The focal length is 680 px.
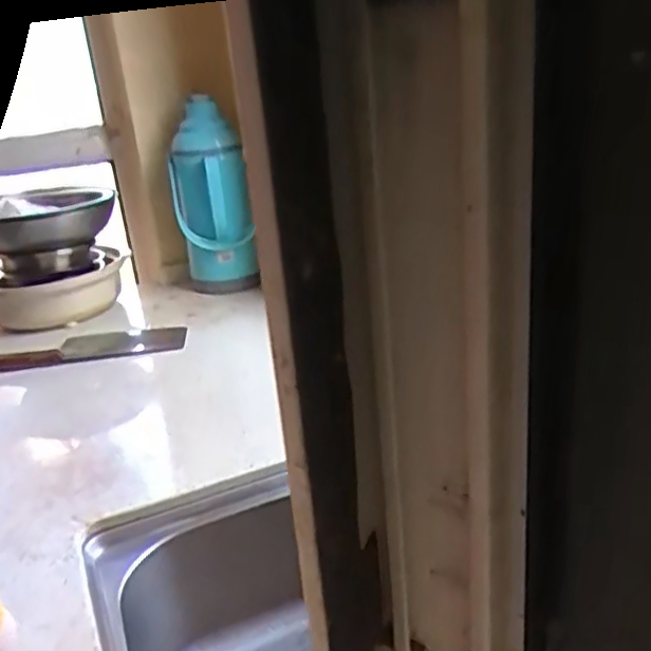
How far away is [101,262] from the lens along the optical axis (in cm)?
142.6

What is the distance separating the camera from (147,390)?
1397 mm

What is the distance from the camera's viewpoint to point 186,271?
145.7cm

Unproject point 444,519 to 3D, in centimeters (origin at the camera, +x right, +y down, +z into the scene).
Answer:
(2.3, 3.7, 13.1)

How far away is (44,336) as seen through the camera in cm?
134.5

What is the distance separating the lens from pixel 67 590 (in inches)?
25.95

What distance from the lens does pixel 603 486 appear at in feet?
0.388

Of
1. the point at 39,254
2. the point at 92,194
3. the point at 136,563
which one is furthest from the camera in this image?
the point at 92,194

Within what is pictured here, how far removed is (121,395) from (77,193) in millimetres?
444

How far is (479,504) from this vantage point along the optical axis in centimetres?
11.7

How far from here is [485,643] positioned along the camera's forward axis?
12.8 cm

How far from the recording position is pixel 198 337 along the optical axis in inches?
49.56

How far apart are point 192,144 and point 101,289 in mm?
349

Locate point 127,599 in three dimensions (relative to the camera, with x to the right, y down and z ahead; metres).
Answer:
(-0.206, 0.285, 0.710)

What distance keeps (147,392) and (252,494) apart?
65.8 centimetres

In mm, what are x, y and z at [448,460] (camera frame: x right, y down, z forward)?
(22, 24, 123)

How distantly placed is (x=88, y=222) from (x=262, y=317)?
442 mm

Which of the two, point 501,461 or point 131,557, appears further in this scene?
point 131,557

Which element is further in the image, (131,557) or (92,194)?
(92,194)

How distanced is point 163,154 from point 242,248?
0.849 ft

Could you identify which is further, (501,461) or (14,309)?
(14,309)

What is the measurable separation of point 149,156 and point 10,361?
1.608 ft

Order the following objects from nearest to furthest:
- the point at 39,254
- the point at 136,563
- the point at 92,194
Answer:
1. the point at 136,563
2. the point at 39,254
3. the point at 92,194
